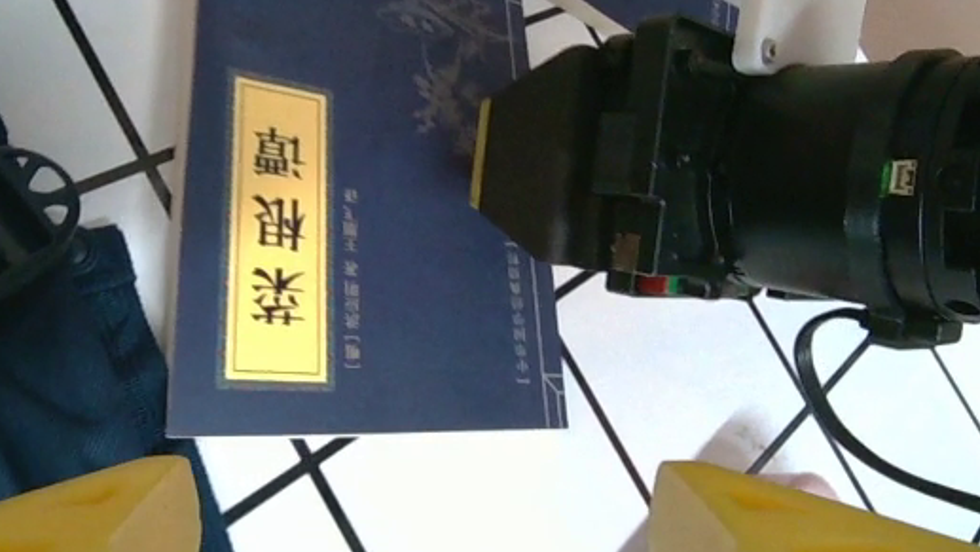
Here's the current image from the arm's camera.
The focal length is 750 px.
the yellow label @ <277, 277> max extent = 92 mm
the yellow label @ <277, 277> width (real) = 29 mm
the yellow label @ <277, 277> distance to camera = 218 mm
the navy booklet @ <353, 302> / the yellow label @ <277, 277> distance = 24 mm
